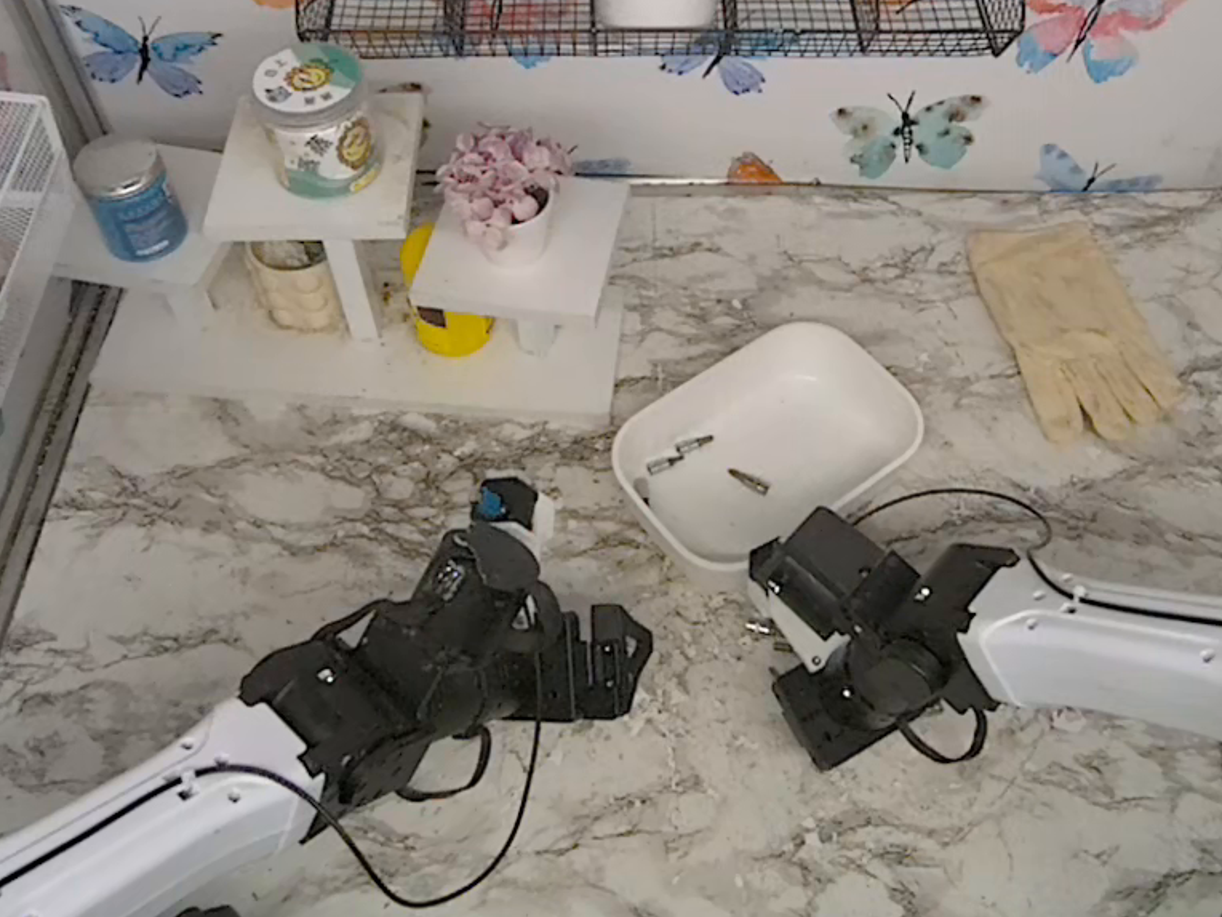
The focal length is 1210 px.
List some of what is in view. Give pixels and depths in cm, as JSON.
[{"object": "white pot pink flowers", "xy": [501, 181], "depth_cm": 88.6}, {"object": "white tiered wooden shelf", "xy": [373, 301], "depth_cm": 107.0}, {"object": "green lidded jar", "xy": [323, 140], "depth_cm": 86.6}, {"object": "cream bubble pot with succulent", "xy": [293, 274], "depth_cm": 104.7}, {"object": "blue can", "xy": [138, 215], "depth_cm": 92.2}, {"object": "yellow plastic bottle", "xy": [448, 335], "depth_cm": 105.5}]
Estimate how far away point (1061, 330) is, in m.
1.111
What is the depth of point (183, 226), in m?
0.987
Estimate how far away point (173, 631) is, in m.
0.933
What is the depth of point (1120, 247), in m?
1.192
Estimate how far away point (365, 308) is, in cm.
106.5
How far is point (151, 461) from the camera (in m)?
1.038
